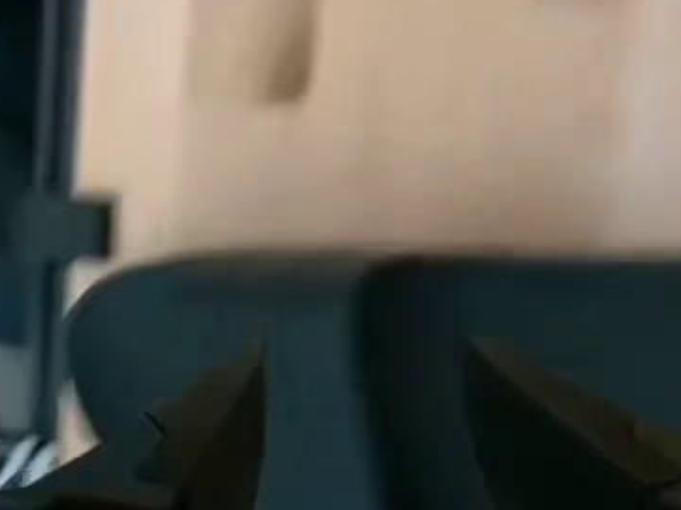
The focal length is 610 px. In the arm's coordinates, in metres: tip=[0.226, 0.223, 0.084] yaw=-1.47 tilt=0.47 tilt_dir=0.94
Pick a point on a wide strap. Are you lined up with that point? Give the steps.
Wide strap: at (401, 339)
Going straight down, the gripper lands at: (422, 319)
Error right in the picture ≈ -0.006 m
Error up in the picture ≈ -0.005 m
Picture right, in the arm's axes = (cos(yaw), sin(yaw)) = (cos(-1.47), sin(-1.47)) = (0.101, -0.995)
Picture up, in the arm's axes = (-sin(yaw), cos(yaw)) = (0.995, 0.101)
Move = error right * picture right + error up * picture up = -0.006 * (0.101, -0.995) + (-0.005) * (0.995, 0.101) = (-0.006, 0.005) m
Target = tip + move = (0.226, 0.223) + (-0.006, 0.005) = (0.220, 0.228) m
Distance to move = sqrt((-0.006)^2 + 0.005^2) = 0.008 m
Lined up (within 0.02 m)? 0.008 < 0.02, so yes
